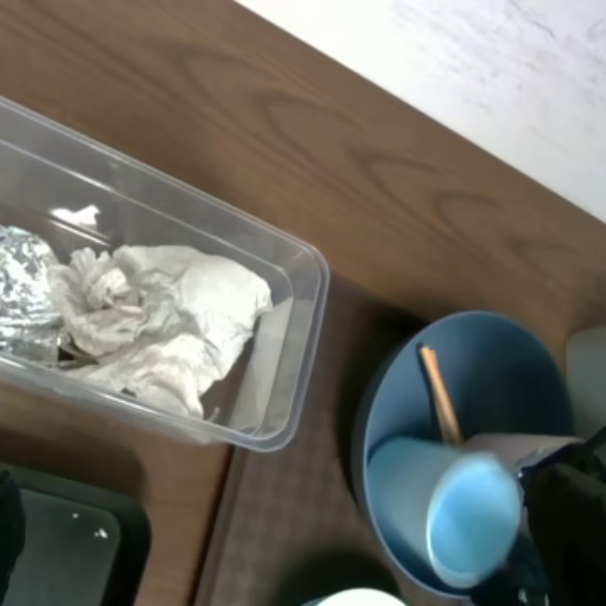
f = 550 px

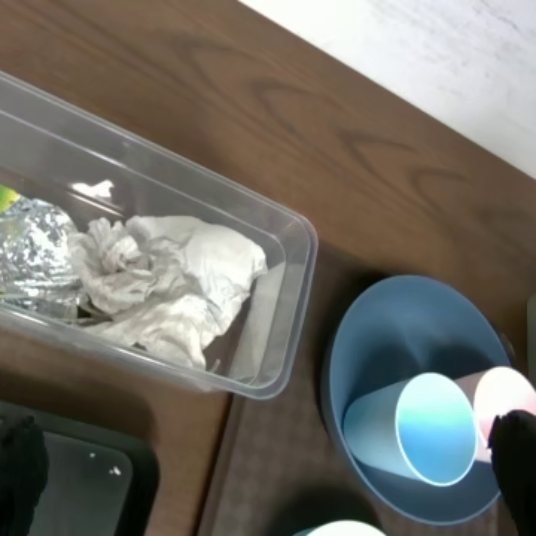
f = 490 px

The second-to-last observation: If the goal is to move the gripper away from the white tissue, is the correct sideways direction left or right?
right

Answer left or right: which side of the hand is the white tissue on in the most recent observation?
left

